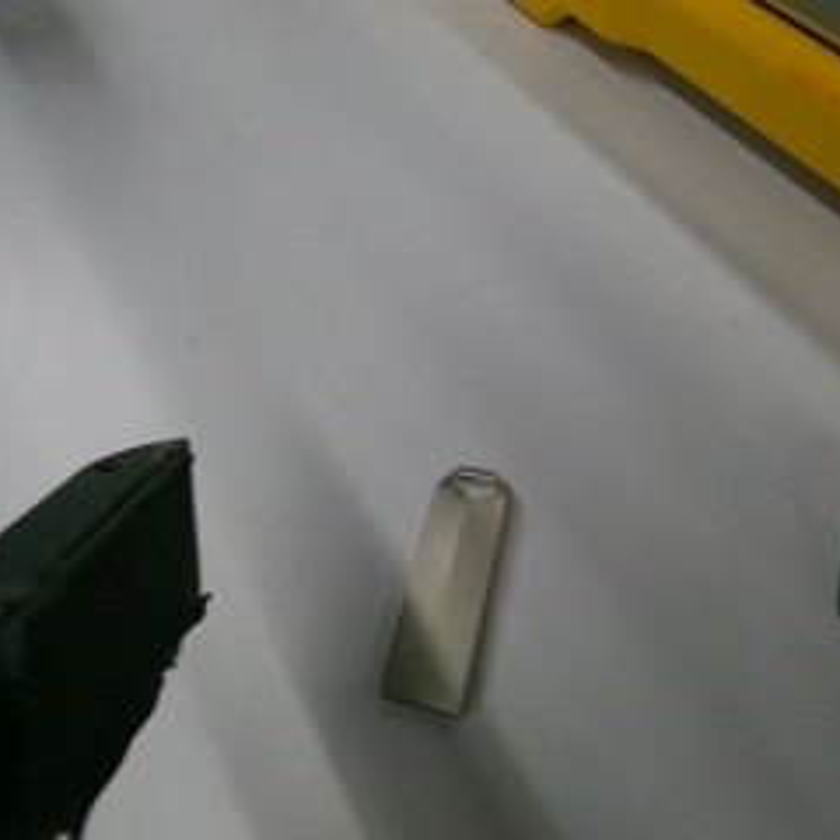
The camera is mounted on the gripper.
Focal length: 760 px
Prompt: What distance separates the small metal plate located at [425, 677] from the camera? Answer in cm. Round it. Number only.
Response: 11

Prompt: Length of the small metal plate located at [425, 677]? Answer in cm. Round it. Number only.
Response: 4

